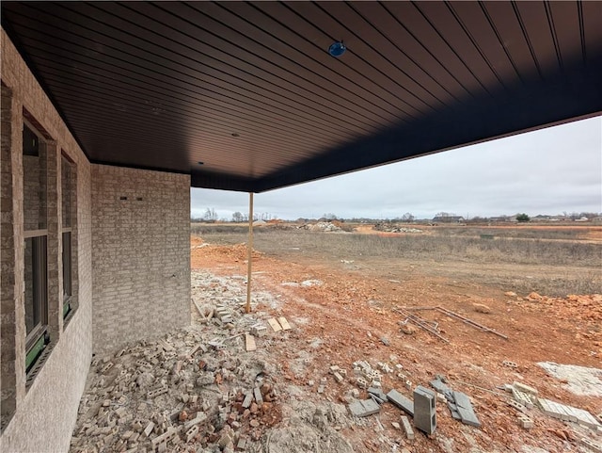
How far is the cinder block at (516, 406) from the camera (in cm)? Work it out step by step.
Opposite edges: (506, 400), (527, 412)
Real size: about 32.4 cm
Size in pixels = sqrt((527 - 506)^2 + (412 - 400)^2) = 24 px
Focal length: about 230 px
Depth = focal length * real size / size in pixels = 230 * 32.4 / 24 = 310.5 cm
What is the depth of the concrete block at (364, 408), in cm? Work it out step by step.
Opposite edges: (349, 409), (380, 406)
Real size: about 40.2 cm
Size in pixels = sqrt((380 - 349)^2 + (409 - 406)^2) = 31 px
Depth = focal length * real size / size in pixels = 230 * 40.2 / 31 = 298.3 cm
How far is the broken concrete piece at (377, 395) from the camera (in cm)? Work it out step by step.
Opposite edges: (367, 389), (387, 400)
Real size: about 31.8 cm
Size in pixels = sqrt((387 - 367)^2 + (400 - 389)^2) = 23 px
Depth = focal length * real size / size in pixels = 230 * 31.8 / 23 = 318.0 cm
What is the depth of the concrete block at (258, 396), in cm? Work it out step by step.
Opposite edges: (255, 387), (260, 405)
Real size: about 24.8 cm
Size in pixels = sqrt((260 - 255)^2 + (405 - 387)^2) = 19 px
Depth = focal length * real size / size in pixels = 230 * 24.8 / 19 = 300.2 cm
